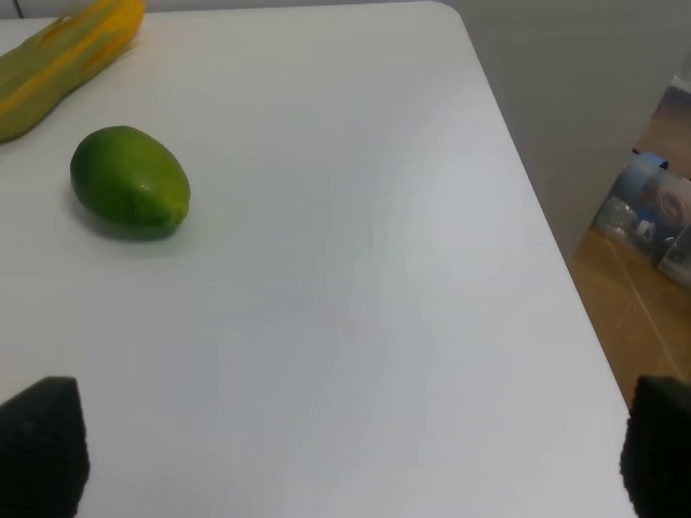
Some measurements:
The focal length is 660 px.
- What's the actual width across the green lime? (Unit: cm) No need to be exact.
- 8 centimeters, roughly.
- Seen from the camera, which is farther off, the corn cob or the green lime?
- The corn cob lies farther out.
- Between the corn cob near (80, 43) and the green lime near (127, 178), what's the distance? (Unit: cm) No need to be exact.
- 18 centimeters or so.
